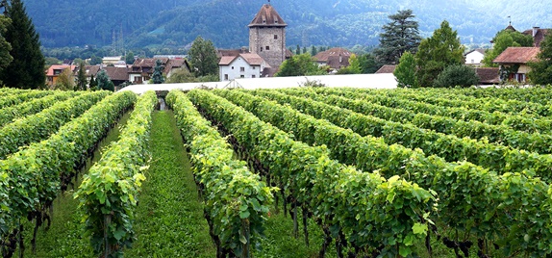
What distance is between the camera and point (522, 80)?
5747 cm

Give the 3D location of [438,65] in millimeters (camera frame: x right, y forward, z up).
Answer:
(15410, 54173, 5995)

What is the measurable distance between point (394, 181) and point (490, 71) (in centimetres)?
5774

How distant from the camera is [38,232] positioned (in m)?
11.5

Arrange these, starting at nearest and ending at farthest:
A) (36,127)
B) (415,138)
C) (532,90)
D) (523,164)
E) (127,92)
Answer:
(523,164)
(415,138)
(36,127)
(532,90)
(127,92)

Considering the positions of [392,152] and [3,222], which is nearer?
[3,222]

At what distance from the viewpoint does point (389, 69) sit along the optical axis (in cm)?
7627

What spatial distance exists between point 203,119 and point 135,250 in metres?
8.37

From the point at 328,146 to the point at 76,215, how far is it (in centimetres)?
615

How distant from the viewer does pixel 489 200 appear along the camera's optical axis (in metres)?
8.17

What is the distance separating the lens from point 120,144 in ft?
39.8

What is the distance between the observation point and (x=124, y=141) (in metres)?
12.3

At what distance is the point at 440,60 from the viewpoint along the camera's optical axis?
5533 centimetres

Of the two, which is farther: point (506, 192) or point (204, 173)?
point (204, 173)

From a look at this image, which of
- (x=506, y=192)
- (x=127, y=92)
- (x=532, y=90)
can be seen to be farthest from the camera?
(x=127, y=92)

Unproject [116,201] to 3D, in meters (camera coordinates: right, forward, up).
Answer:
(-2.25, 8.04, -1.03)

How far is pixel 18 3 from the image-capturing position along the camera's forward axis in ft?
189

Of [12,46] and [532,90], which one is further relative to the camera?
[12,46]

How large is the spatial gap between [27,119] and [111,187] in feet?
32.2

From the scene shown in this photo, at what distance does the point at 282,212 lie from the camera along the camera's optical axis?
13262mm

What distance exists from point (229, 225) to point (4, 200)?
3327 millimetres

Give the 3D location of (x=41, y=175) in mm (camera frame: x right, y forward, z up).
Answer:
(-4210, 10181, -838)

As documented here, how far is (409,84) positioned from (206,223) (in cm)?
4611
